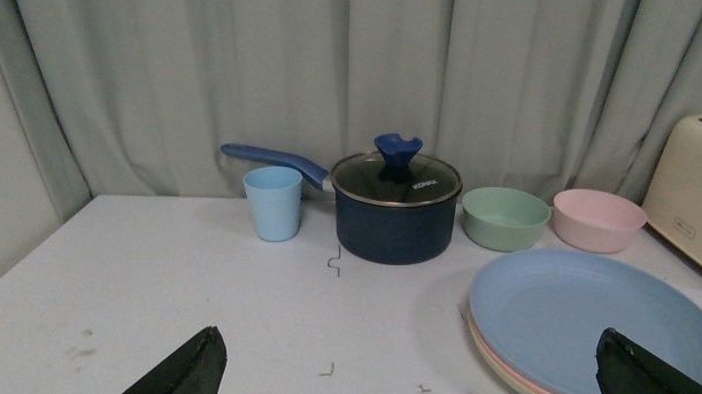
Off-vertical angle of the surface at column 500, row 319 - 65°
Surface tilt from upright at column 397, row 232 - 7°
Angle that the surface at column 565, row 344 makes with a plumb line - 90°
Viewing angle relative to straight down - 64°
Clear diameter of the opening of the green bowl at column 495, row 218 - 11.0cm
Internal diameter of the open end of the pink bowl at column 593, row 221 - 10.8cm
